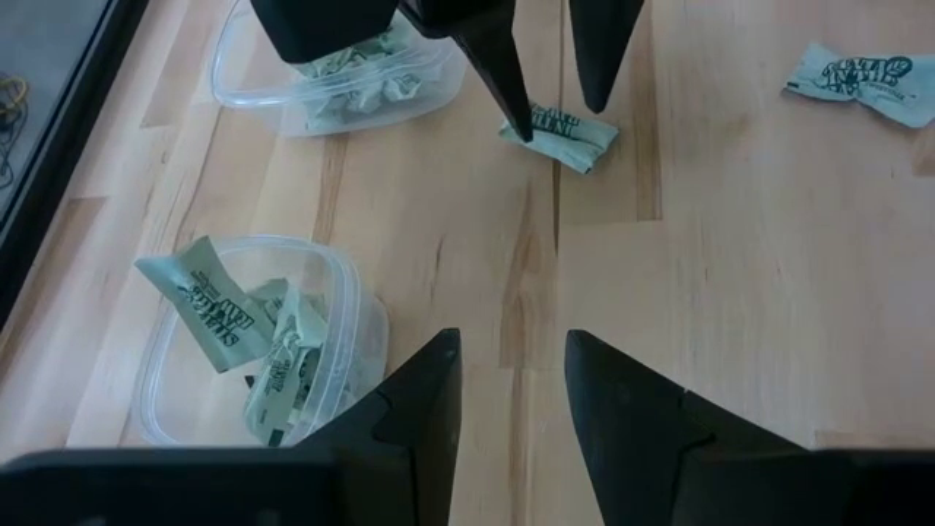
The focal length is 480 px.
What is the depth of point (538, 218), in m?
0.215
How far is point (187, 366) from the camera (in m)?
0.248
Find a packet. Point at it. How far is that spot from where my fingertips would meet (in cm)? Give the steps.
Where the fingertips would meet: pixel (515, 349), depth ≈ 11.0 cm
Packet: pixel (228, 323), depth ≈ 18.5 cm
Ahead = object depth - fingertip depth = 18.5 - 11.0 = 7.5 cm
Right of the fingertips ≈ -10.6 cm
Down from the fingertips ≈ 0.3 cm
Total distance = √(ahead² + right² + down²) = √(7.5² + (-10.6)² + 0.3²) = 13.0 cm
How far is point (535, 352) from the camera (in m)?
0.194
